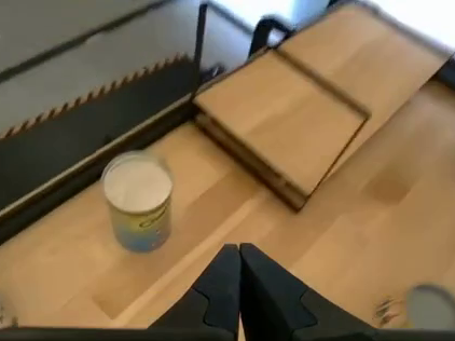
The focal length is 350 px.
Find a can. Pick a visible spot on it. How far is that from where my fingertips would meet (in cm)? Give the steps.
Where the fingertips would meet: pixel (235, 258), depth ≈ 11.0 cm
Can: pixel (138, 181), depth ≈ 33.2 cm
Forward = object depth - fingertip depth = 33.2 - 11.0 = 22.2 cm
Right of the fingertips ≈ -7.1 cm
Down from the fingertips ≈ -3.4 cm
Straight-line distance = √(forward² + right² + down²) = √(22.2² + (-7.1)² + (-3.4)²) = 23.6 cm
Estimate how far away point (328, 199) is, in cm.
46.6
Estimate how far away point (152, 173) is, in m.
0.339
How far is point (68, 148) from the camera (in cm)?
147.4
